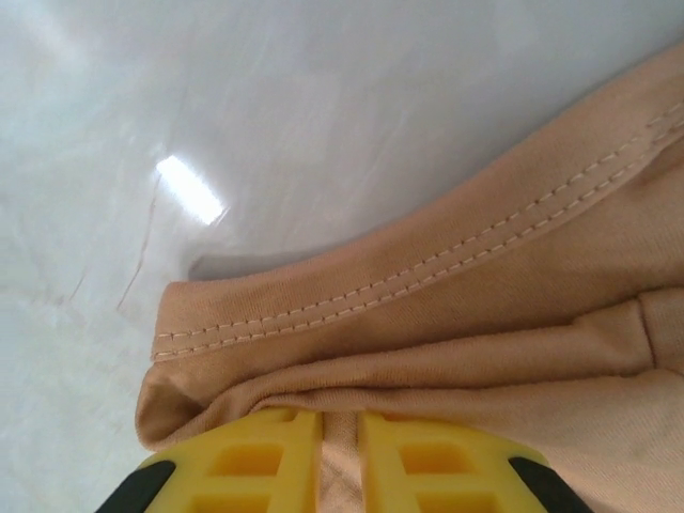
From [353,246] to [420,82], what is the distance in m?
0.03

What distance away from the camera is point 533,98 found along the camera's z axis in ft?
0.21

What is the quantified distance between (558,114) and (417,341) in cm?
4.4

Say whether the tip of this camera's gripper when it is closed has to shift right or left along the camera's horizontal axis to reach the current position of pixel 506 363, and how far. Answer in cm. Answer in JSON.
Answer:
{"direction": "right", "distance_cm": 2.8}

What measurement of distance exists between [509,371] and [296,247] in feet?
0.14

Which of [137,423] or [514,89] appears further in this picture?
[137,423]

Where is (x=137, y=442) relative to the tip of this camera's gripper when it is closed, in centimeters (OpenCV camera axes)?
(-5.2, 1.2, 1.4)

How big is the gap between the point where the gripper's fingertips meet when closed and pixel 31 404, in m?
0.08

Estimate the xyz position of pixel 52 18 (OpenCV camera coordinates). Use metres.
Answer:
(-0.045, -0.038, 0.066)

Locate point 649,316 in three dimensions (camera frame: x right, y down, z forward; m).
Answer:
(0.051, 0.010, 0.067)

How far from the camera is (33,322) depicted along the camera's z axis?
9.3 cm

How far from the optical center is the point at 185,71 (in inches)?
2.63

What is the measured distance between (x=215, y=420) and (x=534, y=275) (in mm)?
64

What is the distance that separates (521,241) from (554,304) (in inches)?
0.53

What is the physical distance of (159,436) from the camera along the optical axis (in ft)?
0.28

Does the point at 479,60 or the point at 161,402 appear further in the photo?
the point at 161,402

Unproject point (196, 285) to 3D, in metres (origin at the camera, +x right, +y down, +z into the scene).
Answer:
(-0.026, 0.005, 0.079)

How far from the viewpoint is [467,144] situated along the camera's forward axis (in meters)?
0.07

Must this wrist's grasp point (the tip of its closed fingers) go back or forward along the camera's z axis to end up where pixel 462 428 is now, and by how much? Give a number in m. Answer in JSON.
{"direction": "back", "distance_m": 0.020}

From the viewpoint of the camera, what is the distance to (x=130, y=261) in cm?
8.3

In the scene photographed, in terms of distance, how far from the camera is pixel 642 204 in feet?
0.21

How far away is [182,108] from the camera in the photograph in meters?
0.07

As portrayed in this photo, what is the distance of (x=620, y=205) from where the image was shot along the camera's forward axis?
6.4cm

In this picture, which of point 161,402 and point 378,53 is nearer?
point 378,53

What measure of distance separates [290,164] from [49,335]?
0.07 metres
